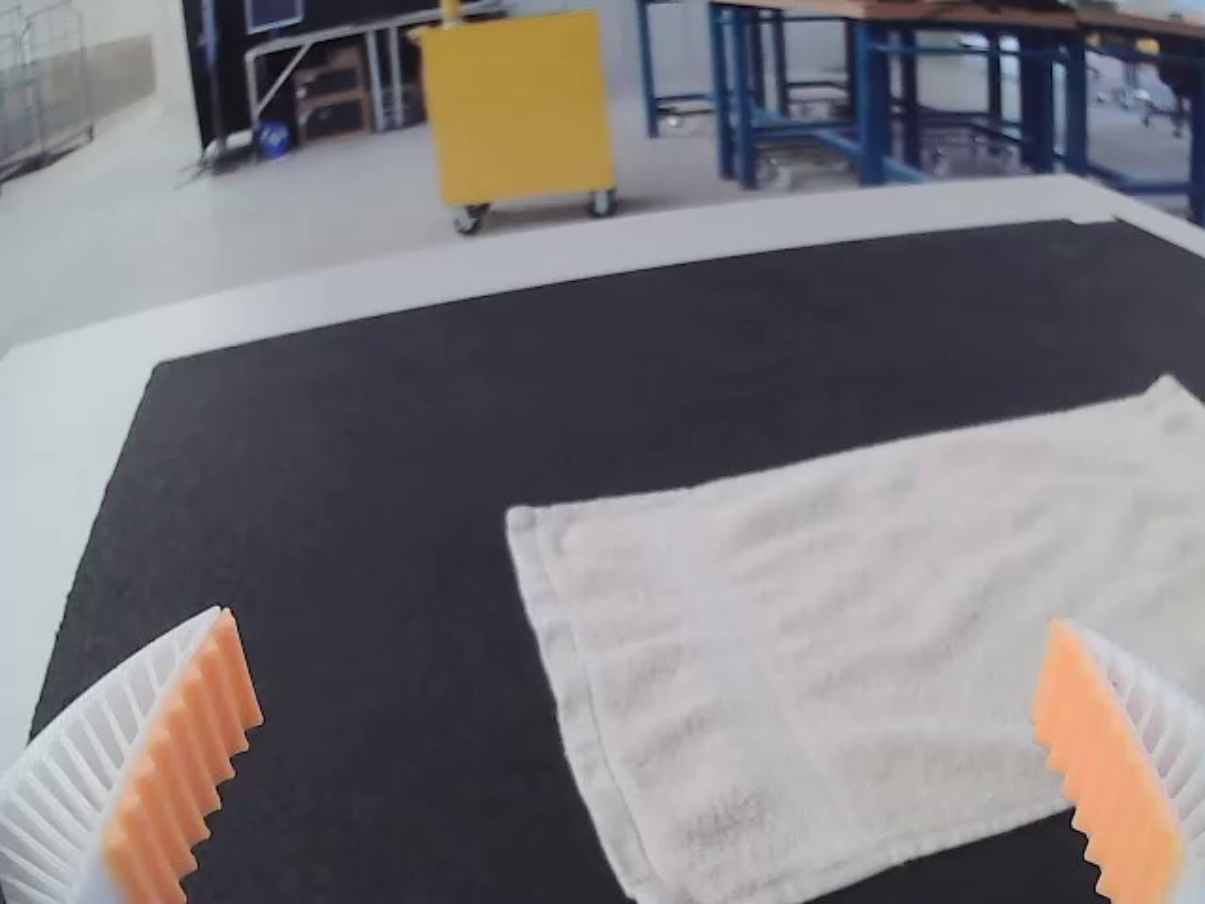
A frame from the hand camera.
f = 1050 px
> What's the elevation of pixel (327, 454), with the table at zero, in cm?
0.0
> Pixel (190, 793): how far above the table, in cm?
19.4
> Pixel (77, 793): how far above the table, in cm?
20.5
